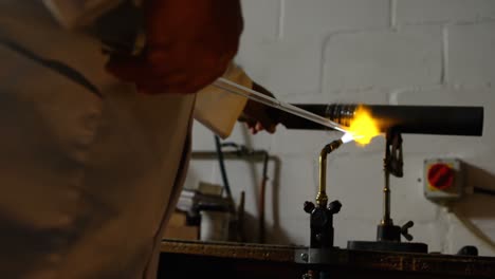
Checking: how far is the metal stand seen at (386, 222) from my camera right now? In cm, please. 182cm
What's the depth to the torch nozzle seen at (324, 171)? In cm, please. 168cm
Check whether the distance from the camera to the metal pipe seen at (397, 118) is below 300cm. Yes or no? yes
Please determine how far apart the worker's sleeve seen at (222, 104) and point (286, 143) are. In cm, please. 80cm
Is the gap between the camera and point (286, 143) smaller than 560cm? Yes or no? yes
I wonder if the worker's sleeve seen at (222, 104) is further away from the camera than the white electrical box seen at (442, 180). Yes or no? no
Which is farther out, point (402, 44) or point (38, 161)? point (402, 44)
